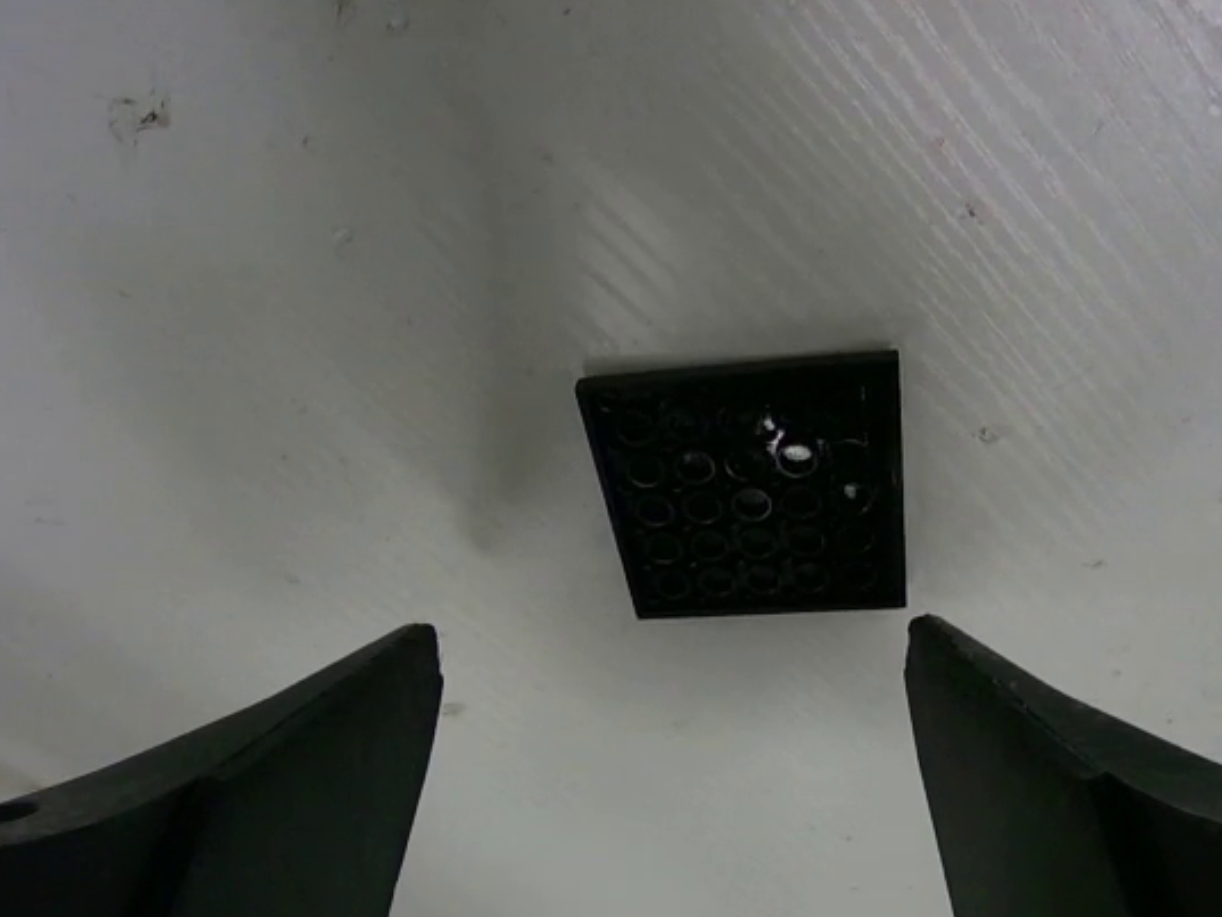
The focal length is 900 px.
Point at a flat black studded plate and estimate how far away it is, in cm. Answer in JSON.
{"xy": [747, 481], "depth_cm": 14.3}
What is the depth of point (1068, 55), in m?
0.104
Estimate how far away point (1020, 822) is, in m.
0.095
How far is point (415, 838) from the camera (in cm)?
22.6
